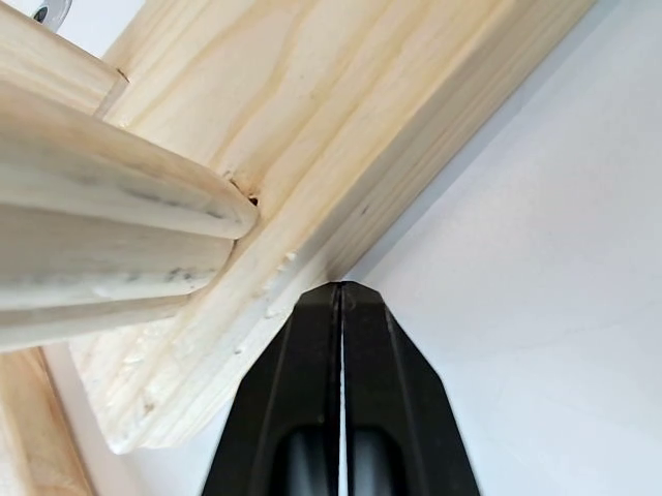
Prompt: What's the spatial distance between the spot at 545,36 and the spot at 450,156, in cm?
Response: Roughly 4.0 centimetres

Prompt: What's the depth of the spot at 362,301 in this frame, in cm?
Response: Roughly 7.2 centimetres

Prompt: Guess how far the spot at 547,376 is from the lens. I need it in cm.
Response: Roughly 9.1 centimetres

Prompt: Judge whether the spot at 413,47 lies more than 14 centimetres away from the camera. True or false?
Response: False

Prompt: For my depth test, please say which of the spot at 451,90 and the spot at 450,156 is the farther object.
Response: The spot at 450,156

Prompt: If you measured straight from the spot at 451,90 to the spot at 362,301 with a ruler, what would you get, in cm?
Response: Roughly 5.4 centimetres

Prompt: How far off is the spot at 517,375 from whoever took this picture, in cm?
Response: Roughly 9.4 centimetres

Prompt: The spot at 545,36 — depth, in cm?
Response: Roughly 8.9 centimetres

